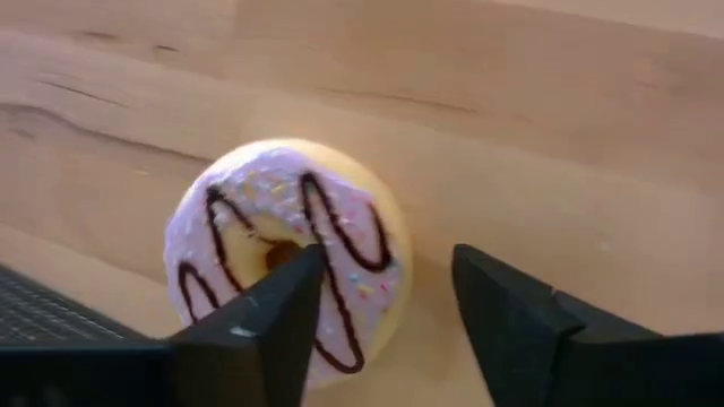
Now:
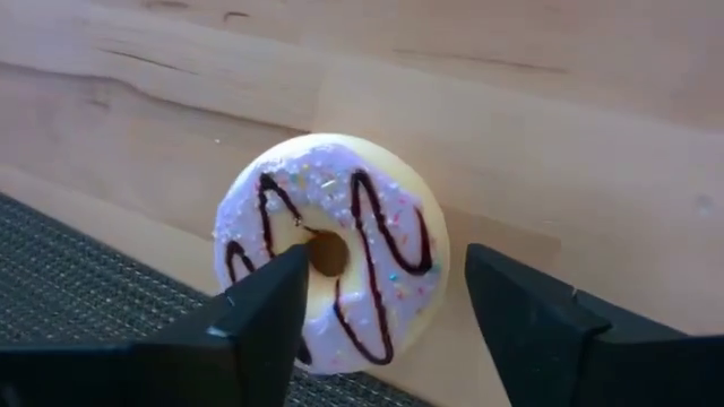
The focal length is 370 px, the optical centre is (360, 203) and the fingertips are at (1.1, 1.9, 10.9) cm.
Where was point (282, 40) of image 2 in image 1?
[209, 74]
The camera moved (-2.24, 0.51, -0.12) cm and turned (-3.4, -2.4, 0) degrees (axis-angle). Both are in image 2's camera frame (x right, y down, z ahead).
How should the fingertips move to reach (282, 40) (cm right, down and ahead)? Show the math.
Match in image 1: (209, 74)
Lens distortion: small
With the camera's turn undone = (209, 74) rotated by (3.4, 2.4, 0) degrees = (224, 51)
Disparity in x = 224 - 282 = -58 px
Pixels from centre = 224 - 360 = -136 px
Depth = (focal length * move right - pixels from centre * move ahead) / disparity = (370 * (-2.24) - (-136) * (-0.12)) / (-58) = (-828.8 - 16.32) / (-58) = -845.12 / (-58) = 14.6 cm
Right of the camera = (x - centre x) * depth / focal length = (282 - 360) * 14.6 / 370 = -3.1 cm
Down from the camera = (y - centre y) * depth / focal length = (40 - 203) * 14.6 / 370 = -6.4 cm
From the fingertips = (right, down, depth) - fingertips = (-3.1, -6.4, 14.6) - (1.1, 1.9, 10.9) = (-4.2, -8.3, 3.7) cm
If I closed now, would that point be between the fingertips? no
